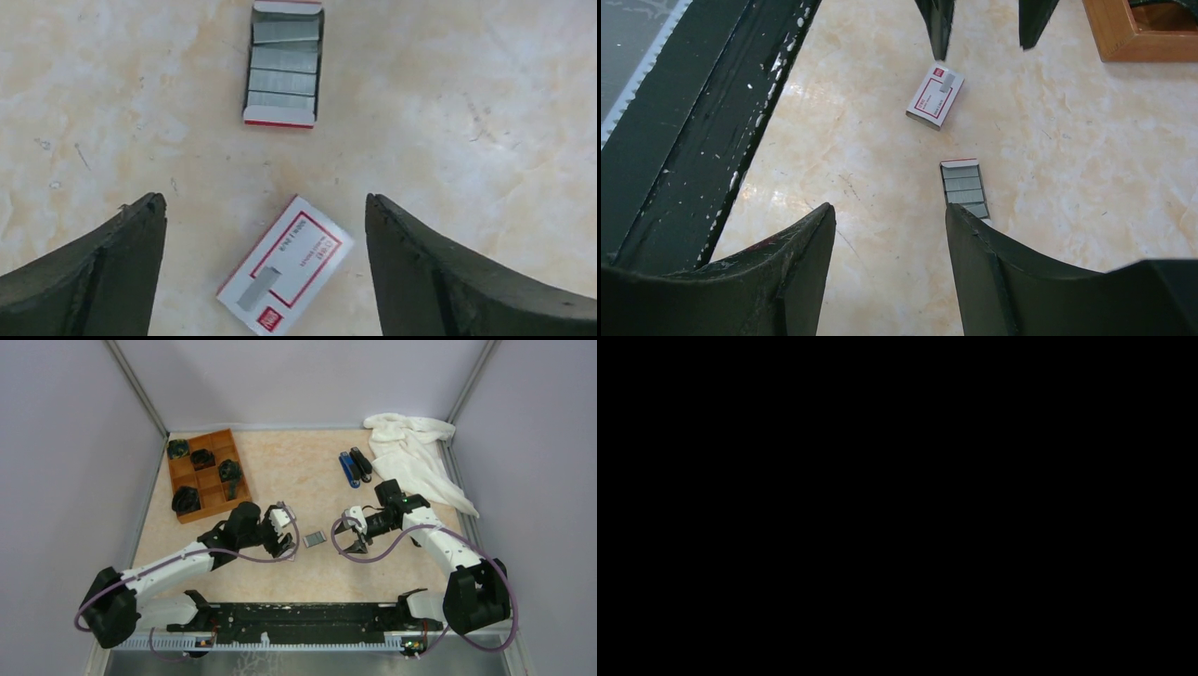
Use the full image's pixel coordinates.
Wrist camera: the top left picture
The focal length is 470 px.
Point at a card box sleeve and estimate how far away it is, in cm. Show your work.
Position in the image: (285, 269)
Endpoints: (242, 324), (328, 218)
Size in the image = √((328 − 242)² + (324 − 218)²) = 136 px
Actual size ≈ 7.0 cm
Distance = focal length × actual size ÷ size in the image = 470 × 7.0 ÷ 136 = 24.2 cm
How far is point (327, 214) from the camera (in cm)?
25.4
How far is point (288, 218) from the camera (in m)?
0.249
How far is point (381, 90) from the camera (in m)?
0.262
